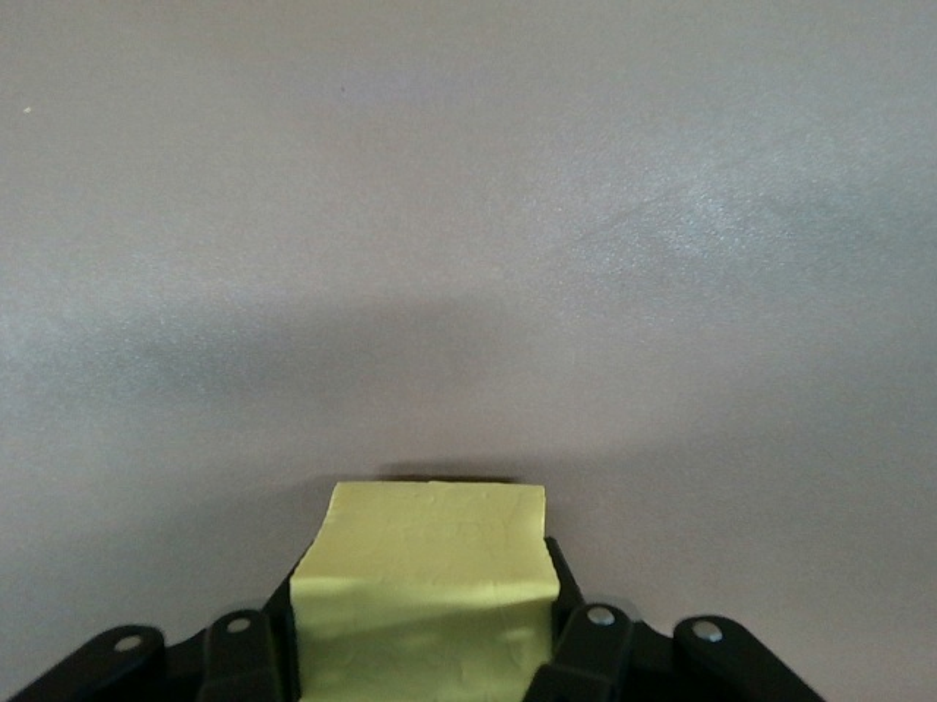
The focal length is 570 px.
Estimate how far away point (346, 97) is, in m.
0.181
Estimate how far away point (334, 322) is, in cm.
18.8
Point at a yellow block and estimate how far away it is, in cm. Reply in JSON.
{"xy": [425, 588], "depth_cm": 12.0}
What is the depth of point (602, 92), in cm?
18.1
